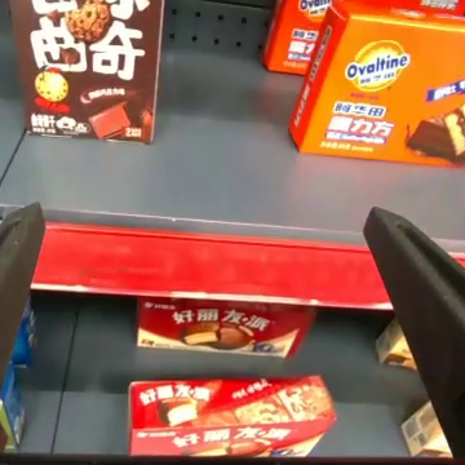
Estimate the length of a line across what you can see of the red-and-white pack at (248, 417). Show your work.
Physical size ≈ 23.4 cm
Endpoints: (131, 421), (335, 415)
Apparent size = √((335 - 131)² + (421 - 415)²) = 204 px
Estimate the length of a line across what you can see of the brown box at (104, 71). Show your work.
Physical size ≈ 9.1 cm
Endpoints: (20, 71), (158, 71)
Apparent size = 158 - 20 = 138 px
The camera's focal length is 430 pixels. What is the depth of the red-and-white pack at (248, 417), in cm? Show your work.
Distance = focal length × physical size / apparent size = 430 × 23.4 / 204 = 49.3 cm
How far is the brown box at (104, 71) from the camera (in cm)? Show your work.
Distance = focal length × physical size / apparent size = 430 × 9.1 / 138 = 28.4 cm
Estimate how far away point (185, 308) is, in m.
0.601
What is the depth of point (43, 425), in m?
0.567
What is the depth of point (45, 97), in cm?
28.9
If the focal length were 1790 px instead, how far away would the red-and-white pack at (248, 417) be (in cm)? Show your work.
Distance = focal length × physical size / apparent size = 1790 × 23.4 / 204 = 205.3 cm
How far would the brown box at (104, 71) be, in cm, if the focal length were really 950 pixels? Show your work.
Distance = focal length × physical size / apparent size = 950 × 9.1 / 138 = 62.6 cm
